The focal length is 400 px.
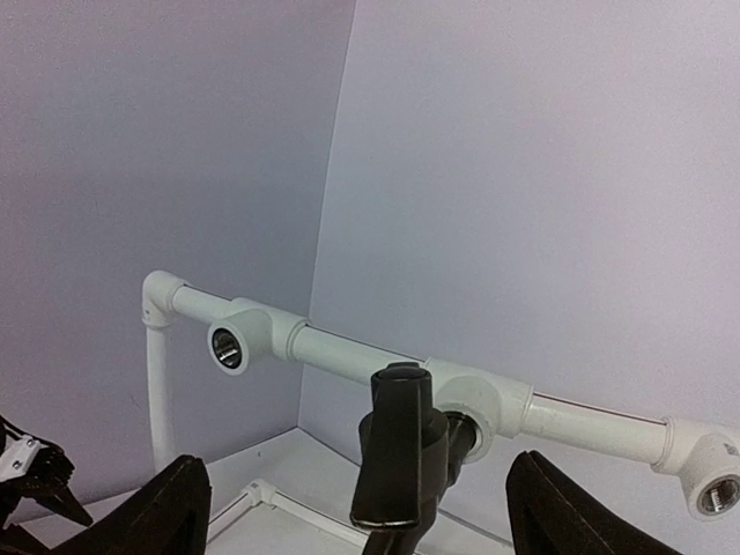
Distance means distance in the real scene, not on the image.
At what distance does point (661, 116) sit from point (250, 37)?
0.595 meters

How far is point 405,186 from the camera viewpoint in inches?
24.64

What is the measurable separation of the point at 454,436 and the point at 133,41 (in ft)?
1.789

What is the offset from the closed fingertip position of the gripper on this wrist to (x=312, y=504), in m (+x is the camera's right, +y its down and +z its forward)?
(-0.080, 0.318, 0.483)

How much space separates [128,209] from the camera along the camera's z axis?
45.3 centimetres

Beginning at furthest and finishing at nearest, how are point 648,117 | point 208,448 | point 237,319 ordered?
point 208,448, point 648,117, point 237,319

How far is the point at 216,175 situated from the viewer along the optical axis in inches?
21.56

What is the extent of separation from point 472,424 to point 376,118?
0.585 metres

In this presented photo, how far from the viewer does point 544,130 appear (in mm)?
483

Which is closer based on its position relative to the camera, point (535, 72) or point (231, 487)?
point (535, 72)

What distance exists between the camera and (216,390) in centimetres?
63.5

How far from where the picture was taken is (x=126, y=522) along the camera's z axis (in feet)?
0.190

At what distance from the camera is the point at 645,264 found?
414 mm

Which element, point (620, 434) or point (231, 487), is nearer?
point (620, 434)

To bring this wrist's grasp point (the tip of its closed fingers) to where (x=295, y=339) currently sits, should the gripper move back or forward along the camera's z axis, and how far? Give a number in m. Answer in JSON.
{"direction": "forward", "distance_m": 0.159}

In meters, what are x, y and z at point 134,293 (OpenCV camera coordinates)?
(-0.313, 0.020, 0.487)

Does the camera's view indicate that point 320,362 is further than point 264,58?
No

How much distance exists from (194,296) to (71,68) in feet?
1.116

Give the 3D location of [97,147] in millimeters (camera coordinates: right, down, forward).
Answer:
(-324, -161, 396)

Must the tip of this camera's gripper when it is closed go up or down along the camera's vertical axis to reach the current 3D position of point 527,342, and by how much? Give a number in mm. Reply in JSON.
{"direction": "down", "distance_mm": 38}

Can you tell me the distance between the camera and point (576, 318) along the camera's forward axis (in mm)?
475

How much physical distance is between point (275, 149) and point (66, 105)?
341mm

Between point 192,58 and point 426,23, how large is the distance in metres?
0.385

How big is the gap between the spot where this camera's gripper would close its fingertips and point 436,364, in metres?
0.135

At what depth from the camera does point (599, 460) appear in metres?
0.450

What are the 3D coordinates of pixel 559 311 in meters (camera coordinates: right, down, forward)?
(0.266, 0.045, 0.490)

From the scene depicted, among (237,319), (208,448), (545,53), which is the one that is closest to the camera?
(237,319)
